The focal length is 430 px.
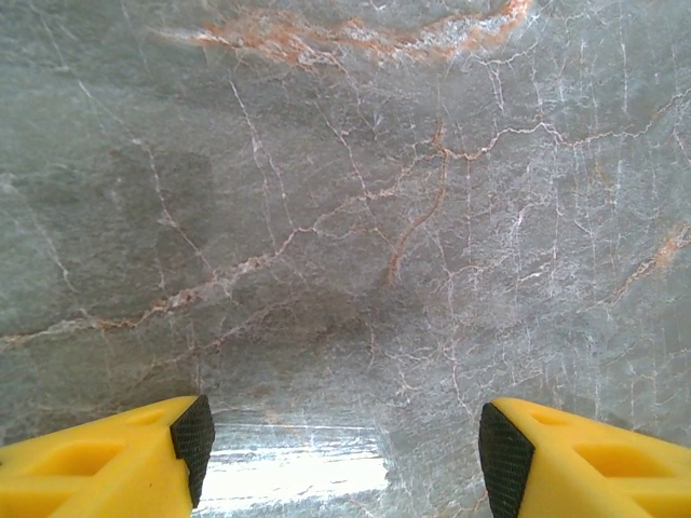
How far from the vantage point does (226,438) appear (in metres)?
0.10

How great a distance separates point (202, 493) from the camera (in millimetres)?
98

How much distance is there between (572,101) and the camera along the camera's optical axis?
0.13 metres

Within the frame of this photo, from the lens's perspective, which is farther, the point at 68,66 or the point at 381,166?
the point at 381,166

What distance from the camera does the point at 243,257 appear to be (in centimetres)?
9.5

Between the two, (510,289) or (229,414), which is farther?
(510,289)

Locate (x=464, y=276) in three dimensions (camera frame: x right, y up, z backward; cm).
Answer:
(3.6, -0.5, -12.3)

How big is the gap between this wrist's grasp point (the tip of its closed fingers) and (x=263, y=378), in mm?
22

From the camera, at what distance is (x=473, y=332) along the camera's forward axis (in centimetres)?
12.7

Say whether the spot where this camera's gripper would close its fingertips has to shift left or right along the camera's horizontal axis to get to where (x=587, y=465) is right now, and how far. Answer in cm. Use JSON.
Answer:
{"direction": "right", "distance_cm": 3.5}

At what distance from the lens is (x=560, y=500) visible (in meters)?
0.06

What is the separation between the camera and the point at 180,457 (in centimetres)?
7.8

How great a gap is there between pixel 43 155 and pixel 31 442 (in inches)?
1.97

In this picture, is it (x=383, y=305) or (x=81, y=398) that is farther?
(x=383, y=305)

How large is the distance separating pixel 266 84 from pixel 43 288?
61mm

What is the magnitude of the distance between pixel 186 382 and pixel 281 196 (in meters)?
0.05

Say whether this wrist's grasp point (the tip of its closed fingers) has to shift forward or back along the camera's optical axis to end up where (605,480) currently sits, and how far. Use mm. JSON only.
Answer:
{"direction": "back", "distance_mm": 36}

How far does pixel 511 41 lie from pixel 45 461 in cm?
14.3

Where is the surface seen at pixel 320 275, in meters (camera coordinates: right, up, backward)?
(-0.005, -0.004, -0.104)

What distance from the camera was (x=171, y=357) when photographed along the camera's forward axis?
0.09m

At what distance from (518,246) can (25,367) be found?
12.8 centimetres

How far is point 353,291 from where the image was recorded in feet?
0.35

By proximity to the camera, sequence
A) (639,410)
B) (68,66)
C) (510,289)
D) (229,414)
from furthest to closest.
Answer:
1. (639,410)
2. (510,289)
3. (229,414)
4. (68,66)

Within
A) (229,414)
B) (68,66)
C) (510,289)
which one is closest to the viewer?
(68,66)

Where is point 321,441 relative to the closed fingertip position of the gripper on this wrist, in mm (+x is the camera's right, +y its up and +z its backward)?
(-6, -12, -16)

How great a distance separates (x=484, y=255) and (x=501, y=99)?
4.5 cm

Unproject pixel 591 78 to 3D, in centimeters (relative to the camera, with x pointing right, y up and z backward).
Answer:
(8.0, 5.8, -13.5)
